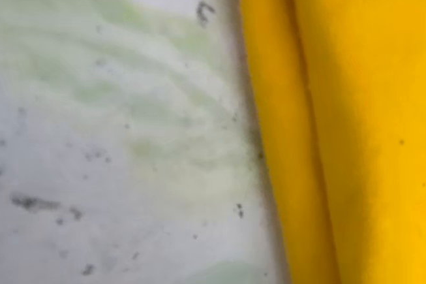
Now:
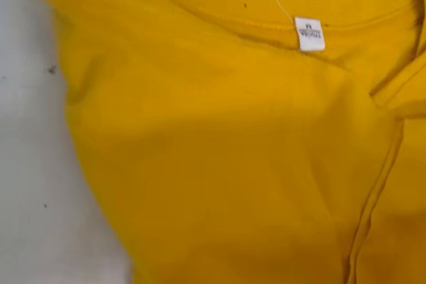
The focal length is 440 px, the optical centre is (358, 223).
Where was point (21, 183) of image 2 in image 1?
out of view
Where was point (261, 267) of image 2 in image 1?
out of view
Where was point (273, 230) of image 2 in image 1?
out of view
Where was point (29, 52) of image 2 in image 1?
out of view
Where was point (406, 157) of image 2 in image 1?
out of view
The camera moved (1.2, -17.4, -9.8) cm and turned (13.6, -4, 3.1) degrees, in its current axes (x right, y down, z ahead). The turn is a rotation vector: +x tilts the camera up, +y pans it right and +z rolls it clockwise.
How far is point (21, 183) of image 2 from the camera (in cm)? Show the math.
Same point in image 1: out of view, so can't triangulate
Depth ≈ 15.6 cm
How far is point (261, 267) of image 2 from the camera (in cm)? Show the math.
Same point in image 1: out of view, so can't triangulate
Depth ≈ 18.1 cm
